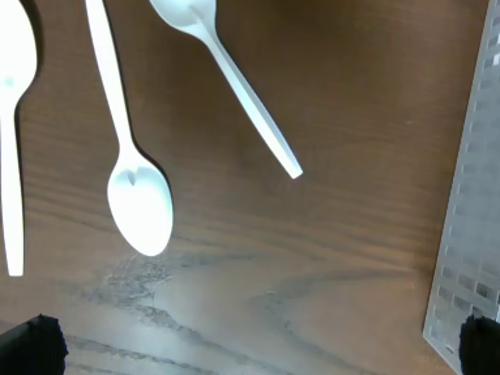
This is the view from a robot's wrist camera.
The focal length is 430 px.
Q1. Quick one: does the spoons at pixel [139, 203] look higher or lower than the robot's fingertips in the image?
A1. higher

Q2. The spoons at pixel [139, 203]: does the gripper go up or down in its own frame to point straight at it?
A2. down

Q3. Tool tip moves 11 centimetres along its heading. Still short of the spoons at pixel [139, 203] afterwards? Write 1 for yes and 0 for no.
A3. 1

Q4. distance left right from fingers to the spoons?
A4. 7.3 centimetres to the left

